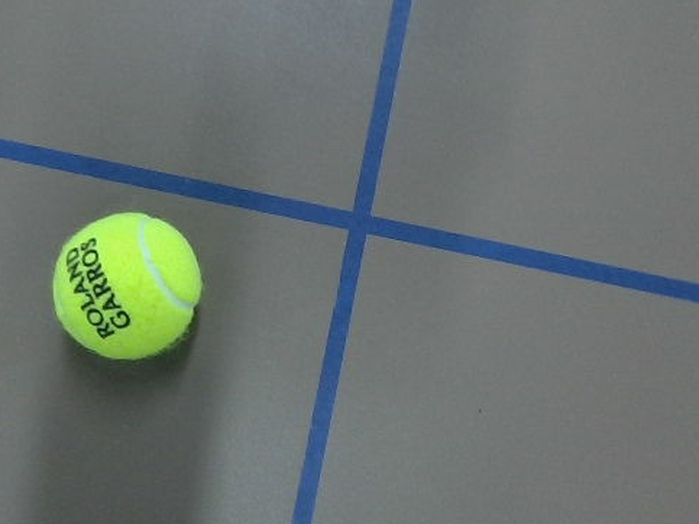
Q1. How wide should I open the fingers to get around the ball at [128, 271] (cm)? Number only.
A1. 6.7

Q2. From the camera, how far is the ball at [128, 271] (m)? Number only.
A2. 0.296

